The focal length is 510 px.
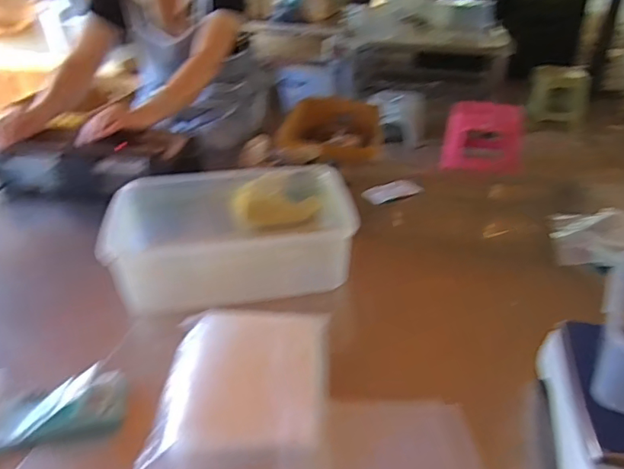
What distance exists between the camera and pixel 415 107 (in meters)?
2.65

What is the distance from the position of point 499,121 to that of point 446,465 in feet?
6.13

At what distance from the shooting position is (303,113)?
1.63 metres

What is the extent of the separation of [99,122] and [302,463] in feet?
2.98

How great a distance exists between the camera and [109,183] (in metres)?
1.11

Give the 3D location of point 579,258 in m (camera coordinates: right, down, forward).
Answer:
(0.468, 0.042, 0.851)

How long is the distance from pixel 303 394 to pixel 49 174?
0.79 meters

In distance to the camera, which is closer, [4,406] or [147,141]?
[4,406]

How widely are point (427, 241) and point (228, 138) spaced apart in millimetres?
1556

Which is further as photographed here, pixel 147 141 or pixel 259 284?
pixel 147 141

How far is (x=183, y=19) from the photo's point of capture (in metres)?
1.40

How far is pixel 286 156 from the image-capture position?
124.2 cm

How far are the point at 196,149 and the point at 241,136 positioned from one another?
14.61 inches

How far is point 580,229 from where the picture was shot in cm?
93.2

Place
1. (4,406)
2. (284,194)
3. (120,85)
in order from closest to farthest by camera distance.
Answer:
(4,406)
(284,194)
(120,85)

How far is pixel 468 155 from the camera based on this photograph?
2.34 meters

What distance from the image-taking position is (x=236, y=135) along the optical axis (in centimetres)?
153.6

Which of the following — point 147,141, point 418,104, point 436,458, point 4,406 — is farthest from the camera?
point 418,104

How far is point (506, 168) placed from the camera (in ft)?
7.32

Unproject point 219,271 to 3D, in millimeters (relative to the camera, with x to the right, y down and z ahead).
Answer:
(-149, 62, 851)

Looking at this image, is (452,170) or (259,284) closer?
(259,284)

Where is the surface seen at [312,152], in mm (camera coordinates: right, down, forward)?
(5, -195, 1227)

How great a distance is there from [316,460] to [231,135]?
3.675ft
